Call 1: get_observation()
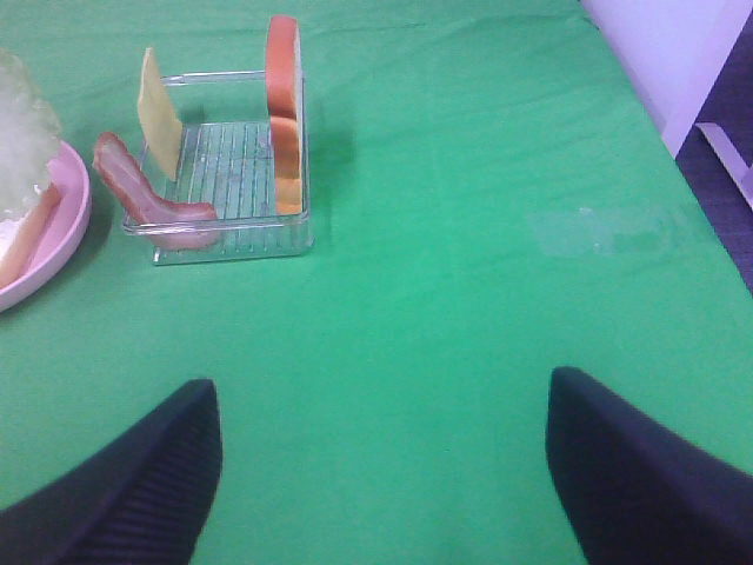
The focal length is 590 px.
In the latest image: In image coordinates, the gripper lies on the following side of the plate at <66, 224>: right.
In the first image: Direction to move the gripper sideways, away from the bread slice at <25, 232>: right.
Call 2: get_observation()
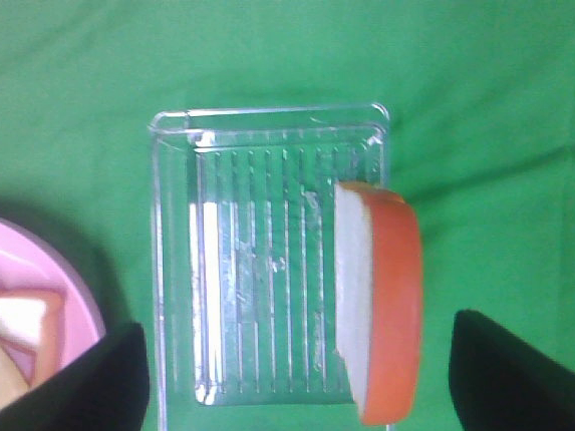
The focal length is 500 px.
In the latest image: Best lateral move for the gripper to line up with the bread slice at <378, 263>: right.
